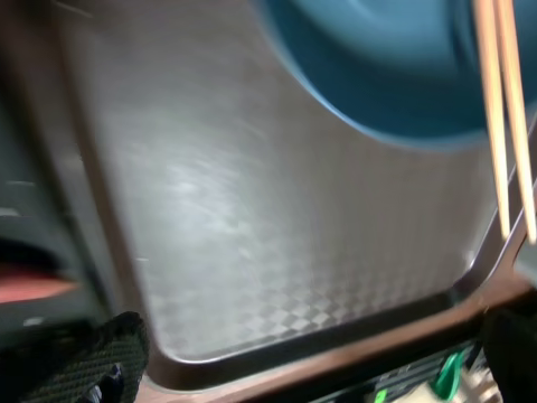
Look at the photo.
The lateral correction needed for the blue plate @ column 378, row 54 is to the right.
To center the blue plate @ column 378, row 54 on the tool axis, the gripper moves 0.033 meters to the right and 0.059 meters up.
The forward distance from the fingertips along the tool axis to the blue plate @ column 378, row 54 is 0.119 meters.
